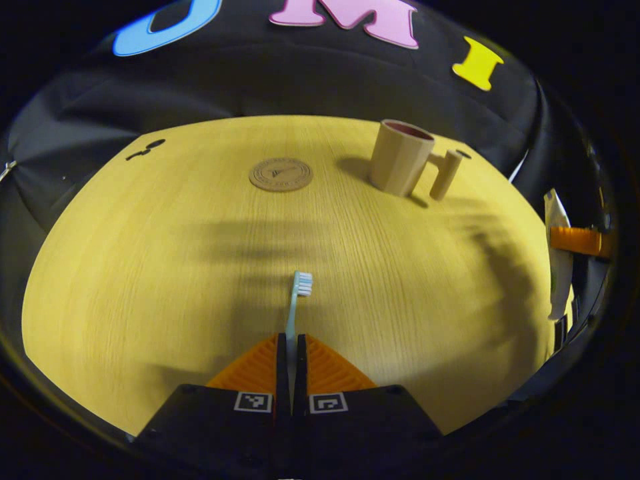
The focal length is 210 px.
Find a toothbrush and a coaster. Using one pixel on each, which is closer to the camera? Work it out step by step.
Toothbrush: pixel (302, 285), depth ≈ 17.4 cm
Coaster: pixel (281, 174), depth ≈ 28.7 cm
Compare the depths: 17.4 < 28.7
Answer: toothbrush
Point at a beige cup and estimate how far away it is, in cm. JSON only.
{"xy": [403, 154], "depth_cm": 20.5}
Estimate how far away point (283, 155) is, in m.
0.327
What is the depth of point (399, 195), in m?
0.266
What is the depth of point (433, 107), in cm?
37.1
